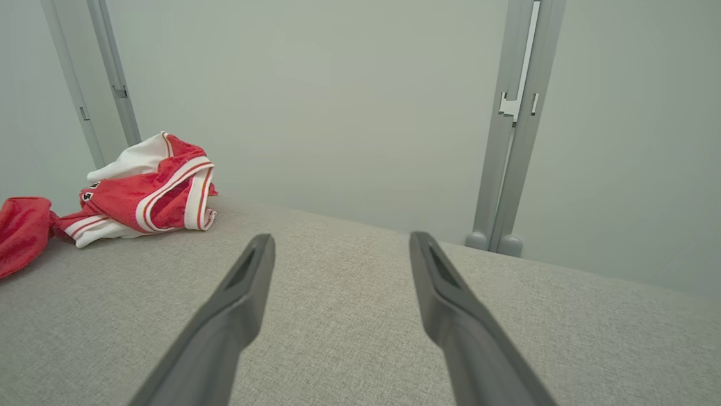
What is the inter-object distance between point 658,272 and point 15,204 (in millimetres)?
888

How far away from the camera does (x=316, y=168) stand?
28.01 inches

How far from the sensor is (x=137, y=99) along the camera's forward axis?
32.16 inches

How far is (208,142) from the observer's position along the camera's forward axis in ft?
2.59

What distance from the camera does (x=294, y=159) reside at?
72.2cm

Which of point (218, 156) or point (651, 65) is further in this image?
point (218, 156)

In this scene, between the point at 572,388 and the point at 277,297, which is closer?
the point at 572,388

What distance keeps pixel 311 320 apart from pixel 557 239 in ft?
1.69

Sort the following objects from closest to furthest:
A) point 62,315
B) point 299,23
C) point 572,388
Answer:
point 572,388 < point 62,315 < point 299,23

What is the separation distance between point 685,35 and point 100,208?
0.73 meters

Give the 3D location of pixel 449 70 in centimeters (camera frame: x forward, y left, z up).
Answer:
(55.6, -13.9, 20.8)

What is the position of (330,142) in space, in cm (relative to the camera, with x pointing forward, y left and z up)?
(67.6, 5.8, 12.0)

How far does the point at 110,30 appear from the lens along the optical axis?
0.76m

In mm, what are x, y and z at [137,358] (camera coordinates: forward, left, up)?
(223, 157, -110)

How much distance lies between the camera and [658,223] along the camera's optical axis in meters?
0.54

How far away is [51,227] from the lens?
0.35m

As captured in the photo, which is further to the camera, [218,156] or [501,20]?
[218,156]

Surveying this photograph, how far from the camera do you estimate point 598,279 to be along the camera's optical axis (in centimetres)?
33.9

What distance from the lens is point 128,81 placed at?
0.80 m

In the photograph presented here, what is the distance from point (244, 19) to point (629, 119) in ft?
2.14

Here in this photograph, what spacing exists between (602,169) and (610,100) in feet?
0.33

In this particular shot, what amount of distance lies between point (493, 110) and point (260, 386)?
20.36 inches

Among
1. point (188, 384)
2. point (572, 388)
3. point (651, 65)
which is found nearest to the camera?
point (188, 384)
